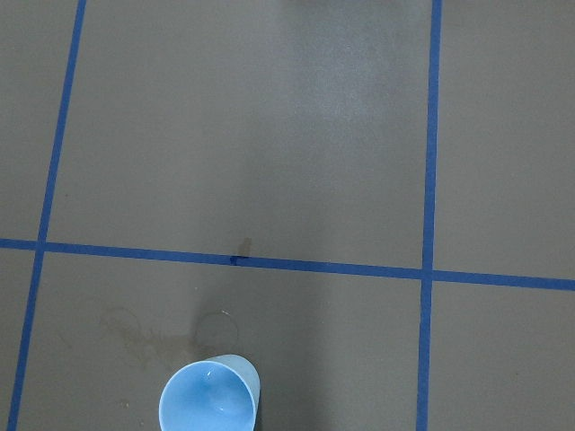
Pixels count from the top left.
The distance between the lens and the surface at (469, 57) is 41.8 centimetres.
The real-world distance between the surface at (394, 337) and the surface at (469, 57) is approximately 28.8 centimetres.
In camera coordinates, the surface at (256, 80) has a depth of 43.7 centimetres.
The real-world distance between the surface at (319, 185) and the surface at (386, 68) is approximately 13.9 centimetres.
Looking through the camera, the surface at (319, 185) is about 41.6 centimetres away.
